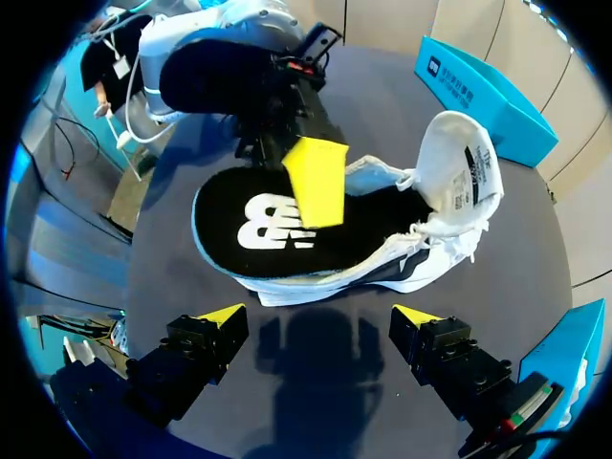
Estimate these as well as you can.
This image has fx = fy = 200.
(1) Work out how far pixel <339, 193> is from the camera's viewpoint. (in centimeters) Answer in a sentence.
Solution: Pixel <339, 193> is at a depth of 9.5 centimeters.
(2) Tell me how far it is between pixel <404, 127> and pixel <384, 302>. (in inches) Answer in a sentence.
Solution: The 3D distance between pixel <404, 127> and pixel <384, 302> comes to 11.7 inches.
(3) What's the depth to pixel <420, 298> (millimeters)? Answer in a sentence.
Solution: The z-distance from the camera to pixel <420, 298> is 205 millimeters.
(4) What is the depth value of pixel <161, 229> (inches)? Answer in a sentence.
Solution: The camera is separated from pixel <161, 229> by 9.5 inches.
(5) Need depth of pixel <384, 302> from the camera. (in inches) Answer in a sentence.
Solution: Along the camera's viewing axis, pixel <384, 302> is 8.1 inches out.
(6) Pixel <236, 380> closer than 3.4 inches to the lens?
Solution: No.
